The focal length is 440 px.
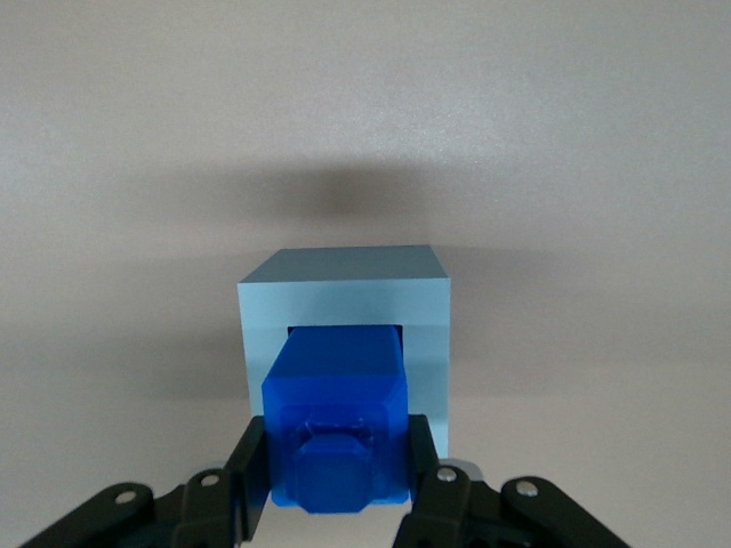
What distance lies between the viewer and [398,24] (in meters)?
0.23

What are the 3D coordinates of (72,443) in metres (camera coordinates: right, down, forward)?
(-0.204, 0.116, 0.299)

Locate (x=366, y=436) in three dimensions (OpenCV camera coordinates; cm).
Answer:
(-0.1, 5.0, 13.4)

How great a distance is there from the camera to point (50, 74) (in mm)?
243

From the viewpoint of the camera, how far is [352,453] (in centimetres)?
12.6

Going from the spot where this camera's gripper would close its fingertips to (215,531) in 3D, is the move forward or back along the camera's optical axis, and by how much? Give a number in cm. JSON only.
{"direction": "back", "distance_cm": 6.6}

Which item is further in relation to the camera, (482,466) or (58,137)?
(482,466)

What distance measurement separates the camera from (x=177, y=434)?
29.4 cm

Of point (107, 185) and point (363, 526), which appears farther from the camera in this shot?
point (363, 526)

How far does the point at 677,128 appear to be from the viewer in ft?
0.79

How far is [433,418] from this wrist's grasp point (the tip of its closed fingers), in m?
0.06

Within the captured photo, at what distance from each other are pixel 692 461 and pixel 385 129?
291 millimetres

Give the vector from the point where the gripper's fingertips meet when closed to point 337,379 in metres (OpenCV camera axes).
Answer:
(-0.001, -0.020, -0.014)

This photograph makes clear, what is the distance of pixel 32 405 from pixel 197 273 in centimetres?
15.3

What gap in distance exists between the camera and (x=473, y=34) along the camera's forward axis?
9.15 inches

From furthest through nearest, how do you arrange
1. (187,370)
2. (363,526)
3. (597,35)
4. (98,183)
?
(363,526) > (187,370) > (98,183) > (597,35)

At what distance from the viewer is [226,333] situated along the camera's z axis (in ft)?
0.91

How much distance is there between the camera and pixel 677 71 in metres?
0.23

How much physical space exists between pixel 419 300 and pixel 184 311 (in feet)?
0.54

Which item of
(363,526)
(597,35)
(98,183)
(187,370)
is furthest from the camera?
(363,526)

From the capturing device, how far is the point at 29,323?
10.96 inches

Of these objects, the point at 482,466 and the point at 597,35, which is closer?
the point at 597,35

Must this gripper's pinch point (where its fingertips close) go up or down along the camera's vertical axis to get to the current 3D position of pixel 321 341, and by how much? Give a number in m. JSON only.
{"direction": "up", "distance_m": 0.027}

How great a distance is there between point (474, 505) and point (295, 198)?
0.642ft

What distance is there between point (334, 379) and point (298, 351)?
0.03 m

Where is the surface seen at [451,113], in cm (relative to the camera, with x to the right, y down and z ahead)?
(4.5, -8.9, 24.2)

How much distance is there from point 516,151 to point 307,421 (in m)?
0.19
